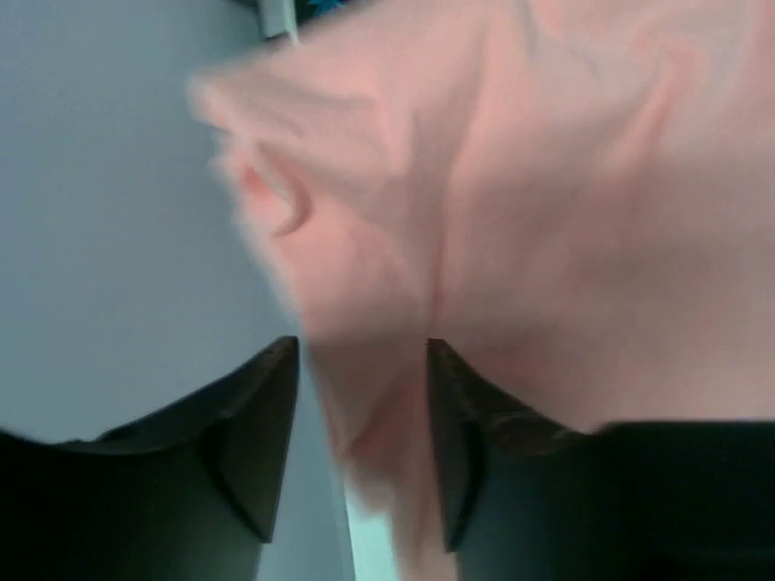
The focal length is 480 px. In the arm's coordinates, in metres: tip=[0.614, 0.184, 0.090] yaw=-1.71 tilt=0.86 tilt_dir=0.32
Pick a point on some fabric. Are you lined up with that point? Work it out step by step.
Fabric: pixel (530, 184)
Going straight down, the gripper lands at: (421, 321)
Offset right in the image ~ 0.037 m
Offset up in the image ~ 0.055 m
Image right, in the arm's axes = (cos(yaw), sin(yaw)) = (cos(-1.71), sin(-1.71)) = (-0.139, -0.990)
Image up, in the arm's axes = (-sin(yaw), cos(yaw)) = (0.990, -0.139)
Move = offset right * image right + offset up * image up = 0.037 * (-0.139, -0.990) + 0.055 * (0.990, -0.139) = (0.049, -0.044) m
New position = tip + move = (0.614, 0.184) + (0.049, -0.044) = (0.663, 0.140) m
Distance to move = sqrt(0.049**2 + (-0.044)**2) = 0.066 m
Lined up (within 0.02 m)? 0.066 >= 0.02, so no
